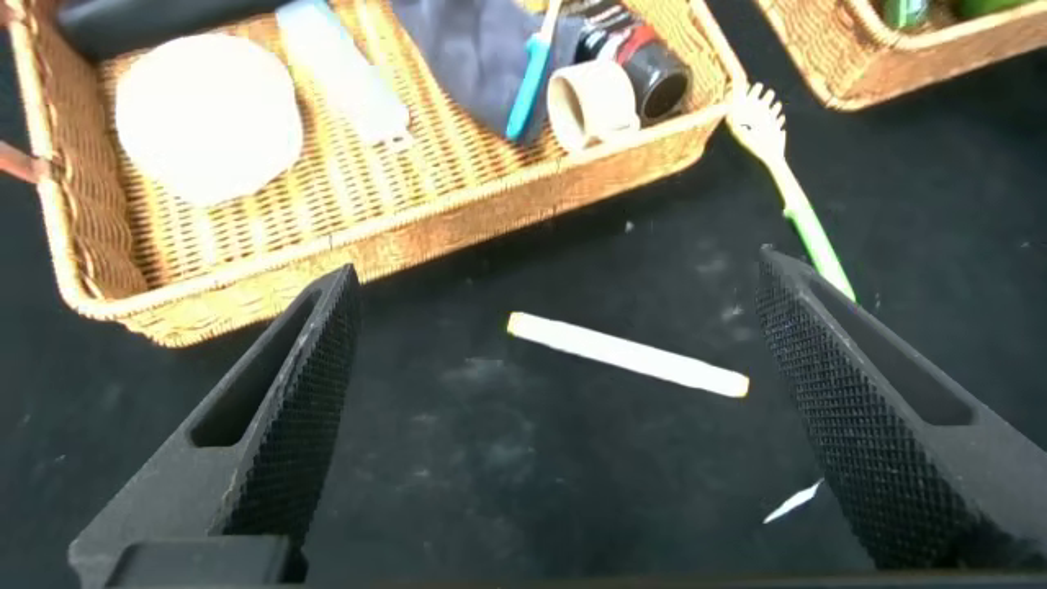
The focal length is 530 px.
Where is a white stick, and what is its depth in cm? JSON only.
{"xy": [568, 337], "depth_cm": 32.9}
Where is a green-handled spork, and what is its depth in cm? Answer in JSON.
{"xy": [754, 115], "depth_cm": 39.3}
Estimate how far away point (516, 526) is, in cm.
30.0
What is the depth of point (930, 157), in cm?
40.1
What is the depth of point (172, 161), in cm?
30.7
